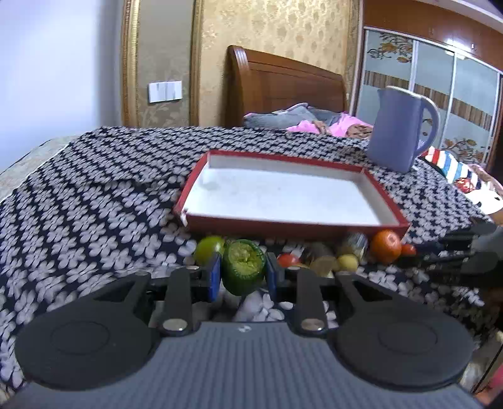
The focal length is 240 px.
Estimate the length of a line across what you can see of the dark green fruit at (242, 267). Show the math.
Physical size: about 3.7 cm
Edge pixels: (242, 296), (244, 239)
Size in pixels = sqrt((244 - 242)^2 + (296 - 239)^2) = 57 px
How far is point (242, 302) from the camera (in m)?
0.193
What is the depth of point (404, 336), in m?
0.044
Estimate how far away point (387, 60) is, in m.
2.535
